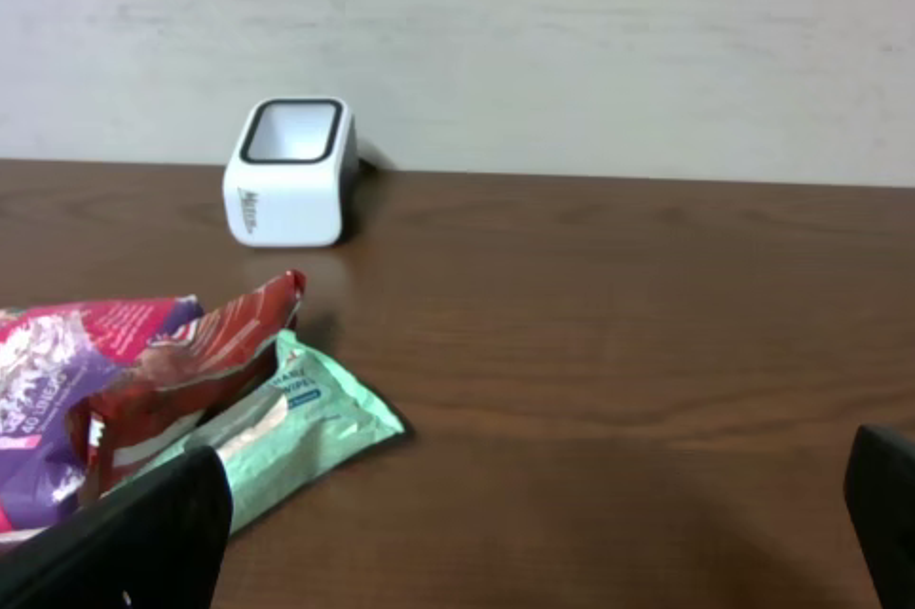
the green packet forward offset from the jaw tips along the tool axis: 0.150 metres
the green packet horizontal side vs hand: Left
